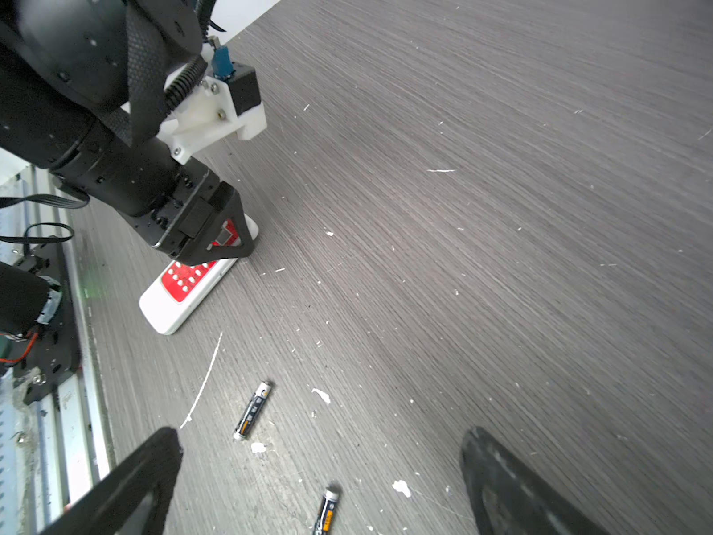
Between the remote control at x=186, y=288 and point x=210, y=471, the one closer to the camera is point x=210, y=471.
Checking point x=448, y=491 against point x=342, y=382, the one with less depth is point x=448, y=491.
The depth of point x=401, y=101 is 13 inches.
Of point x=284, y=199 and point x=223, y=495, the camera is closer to point x=223, y=495.
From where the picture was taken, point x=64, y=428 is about 10 inches away.
